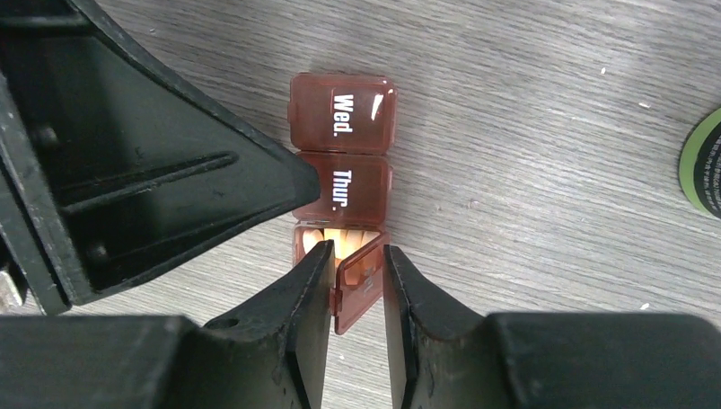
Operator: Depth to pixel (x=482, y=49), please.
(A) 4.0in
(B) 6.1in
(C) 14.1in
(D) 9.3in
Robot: (B) 6.1in
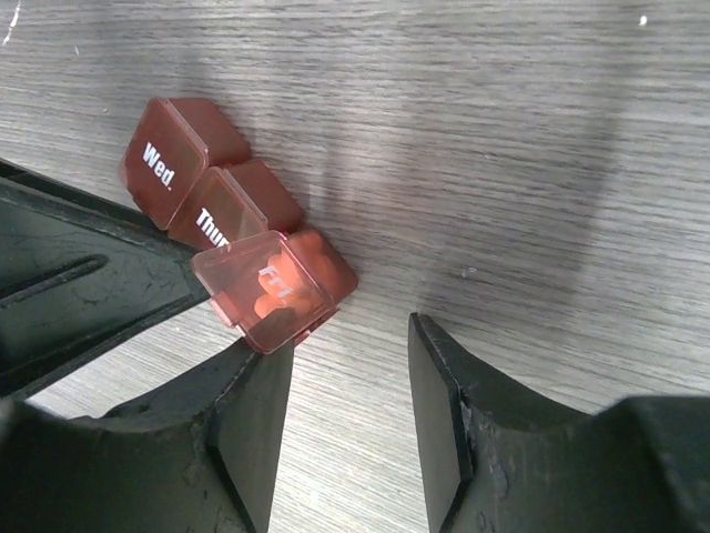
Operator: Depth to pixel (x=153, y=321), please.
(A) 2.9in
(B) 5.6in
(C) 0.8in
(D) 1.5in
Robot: (B) 5.6in
